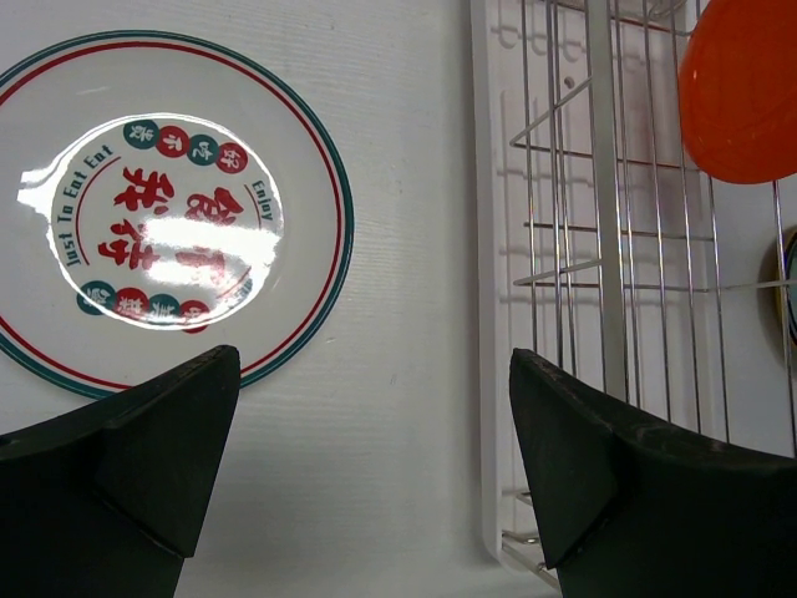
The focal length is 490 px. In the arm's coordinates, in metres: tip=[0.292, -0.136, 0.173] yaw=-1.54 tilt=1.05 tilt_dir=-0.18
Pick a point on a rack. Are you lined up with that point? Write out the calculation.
Rack: at (665, 285)
Going straight down, the gripper lands at: (293, 363)
Offset right in the image ≈ 0.297 m
Offset up in the image ≈ 0.063 m
Image right, in the arm's axes = (cos(yaw), sin(yaw)) = (cos(-1.54), sin(-1.54)) = (0.031, -1.000)
Image up, in the arm's axes = (-sin(yaw), cos(yaw)) = (1.000, 0.031)
Move = offset right * image right + offset up * image up = 0.297 * (0.031, -1.000) + 0.063 * (1.000, 0.031) = (0.072, -0.295) m
Target = tip + move = (0.292, -0.136) + (0.072, -0.295) = (0.364, -0.431) m
Length of the move = sqrt(0.072^2 + (-0.295)^2) = 0.304 m
Lined up (within 0.02 m)? 0.304 >= 0.02, so no
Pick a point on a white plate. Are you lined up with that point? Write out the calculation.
White plate: at (178, 217)
Going straight down, the gripper lands at: (293, 363)
Offset right in the image ≈ -0.069 m
Offset up in the image ≈ 0.080 m
Image right, in the arm's axes = (cos(yaw), sin(yaw)) = (cos(-1.54), sin(-1.54)) = (0.031, -1.000)
Image up, in the arm's axes = (-sin(yaw), cos(yaw)) = (1.000, 0.031)
Move = offset right * image right + offset up * image up = -0.069 * (0.031, -1.000) + 0.080 * (1.000, 0.031) = (0.078, 0.071) m
Target = tip + move = (0.292, -0.136) + (0.078, 0.071) = (0.370, -0.065) m
Length of the move = sqrt(0.078^2 + 0.071^2) = 0.105 m
Lined up (within 0.02 m)? 0.105 >= 0.02, so no
